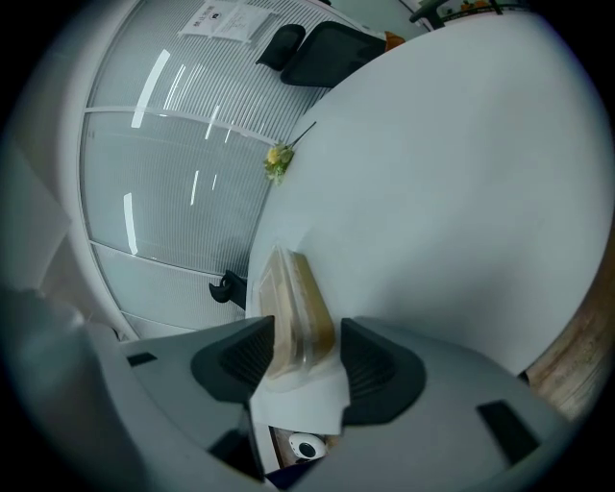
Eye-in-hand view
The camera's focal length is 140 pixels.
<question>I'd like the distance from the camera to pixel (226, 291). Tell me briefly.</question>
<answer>The camera sees pixel (226, 291) at a depth of 0.951 metres.</answer>
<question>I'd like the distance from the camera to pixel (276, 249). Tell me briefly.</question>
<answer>The camera sees pixel (276, 249) at a depth of 0.214 metres.</answer>
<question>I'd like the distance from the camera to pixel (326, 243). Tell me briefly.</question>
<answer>The camera sees pixel (326, 243) at a depth of 0.186 metres.</answer>
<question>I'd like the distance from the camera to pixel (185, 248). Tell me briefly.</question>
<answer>The camera sees pixel (185, 248) at a depth of 0.899 metres.</answer>
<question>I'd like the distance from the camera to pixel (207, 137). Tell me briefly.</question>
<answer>The camera sees pixel (207, 137) at a depth of 0.604 metres.</answer>
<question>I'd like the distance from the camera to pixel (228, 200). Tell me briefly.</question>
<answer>The camera sees pixel (228, 200) at a depth of 0.838 metres.</answer>
